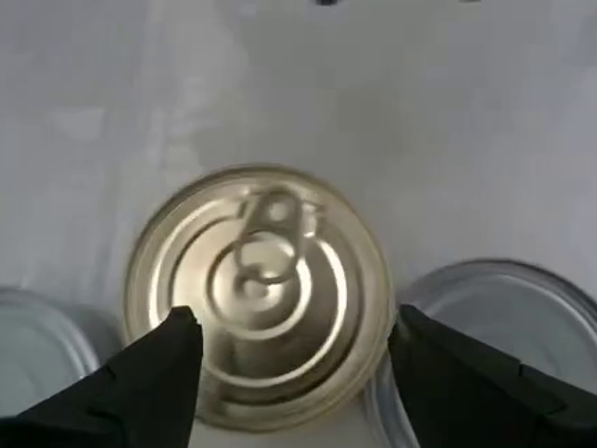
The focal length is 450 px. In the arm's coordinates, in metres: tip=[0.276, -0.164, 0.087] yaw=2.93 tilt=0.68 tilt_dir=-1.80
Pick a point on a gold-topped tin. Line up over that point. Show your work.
Gold-topped tin: pixel (260, 293)
Spot straight below the gripper: (283, 349)
Gap right in the image: about -0.008 m
Gap up in the image: about 0.018 m
Image right, in the arm's axes = (cos(yaw), sin(yaw)) = (cos(2.93), sin(2.93)) = (-0.978, 0.210)
Image up, in the arm's axes = (-sin(yaw), cos(yaw)) = (-0.210, -0.978)
Move = gap right * image right + gap up * image up = -0.008 * (-0.978, 0.210) + 0.018 * (-0.210, -0.978) = (0.004, -0.019) m
Goal = tip + move = (0.276, -0.164) + (0.004, -0.019) = (0.280, -0.183) m
Distance to move = sqrt(0.004^2 + (-0.019)^2) = 0.019 m
Already lined up (within 0.02 m)? 0.019 < 0.02, so yes
